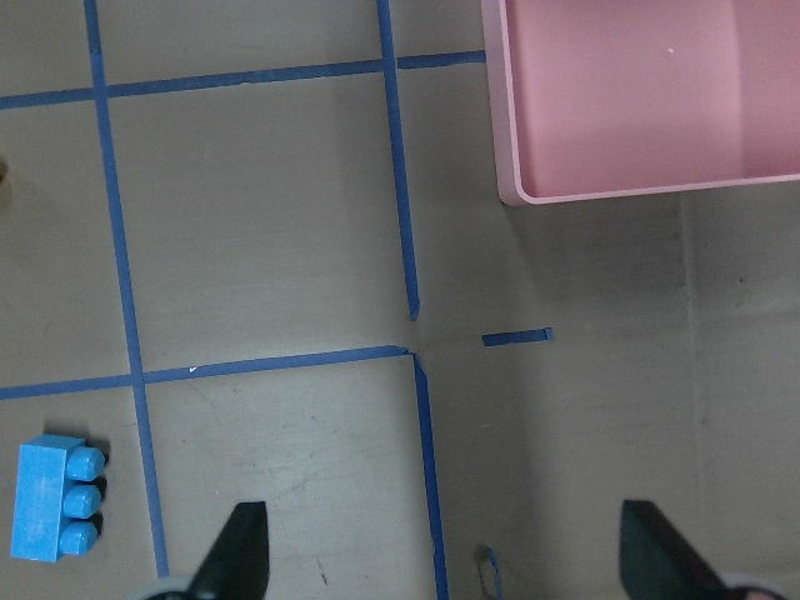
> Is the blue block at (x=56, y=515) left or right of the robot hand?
left
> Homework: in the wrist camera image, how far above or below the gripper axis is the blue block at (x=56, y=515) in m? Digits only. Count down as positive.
0.150
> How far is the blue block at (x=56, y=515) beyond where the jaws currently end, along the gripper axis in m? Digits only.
0.292
